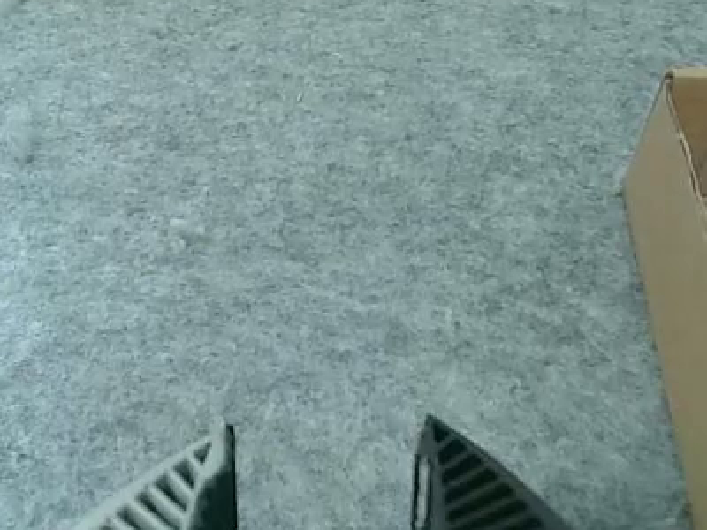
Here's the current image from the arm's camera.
Of the box at (686, 331) and the spot at (112, 166), which has the smaller depth?
Answer:
the box at (686, 331)
Depth estimate for the spot at (23, 253), please.
Answer:
roughly 26.3 centimetres
whats closer to the camera the spot at (492, 124) or the spot at (115, 529)
Answer:
the spot at (115, 529)
How much is the distance from the box at (686, 331) to the spot at (538, 6)?
Answer:
roughly 16.4 centimetres
the spot at (262, 110) further than 40 centimetres from cam
(yes/no)
Answer:
no
